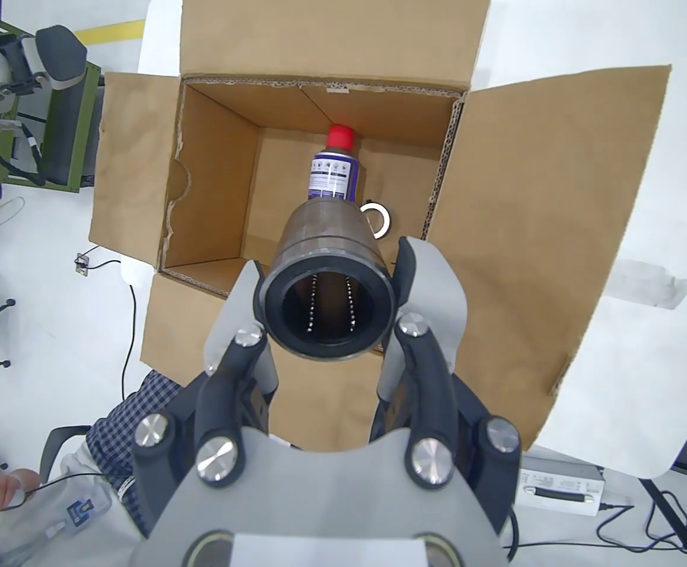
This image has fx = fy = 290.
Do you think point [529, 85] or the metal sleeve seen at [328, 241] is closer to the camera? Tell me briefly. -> Looks like the metal sleeve seen at [328, 241].
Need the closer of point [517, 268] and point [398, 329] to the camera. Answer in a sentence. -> Point [398, 329] sits closer.
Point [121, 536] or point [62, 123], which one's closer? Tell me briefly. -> Point [121, 536], by the look of it.
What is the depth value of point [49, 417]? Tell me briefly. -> 1760 millimeters.
